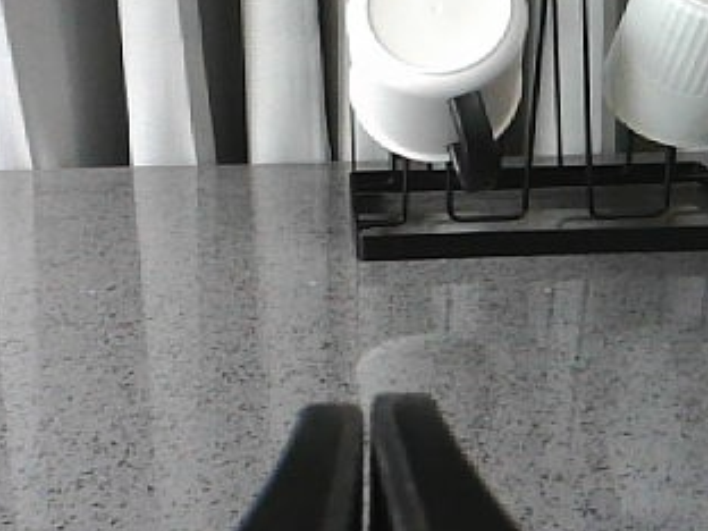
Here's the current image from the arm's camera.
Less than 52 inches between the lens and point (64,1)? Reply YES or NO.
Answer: YES
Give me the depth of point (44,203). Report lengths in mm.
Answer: 711 millimeters
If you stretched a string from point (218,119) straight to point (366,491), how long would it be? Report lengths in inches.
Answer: 28.4 inches
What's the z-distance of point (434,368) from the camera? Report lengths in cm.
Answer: 46.8 centimeters
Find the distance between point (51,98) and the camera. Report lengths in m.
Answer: 0.785 meters
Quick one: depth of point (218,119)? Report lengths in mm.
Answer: 809 millimeters
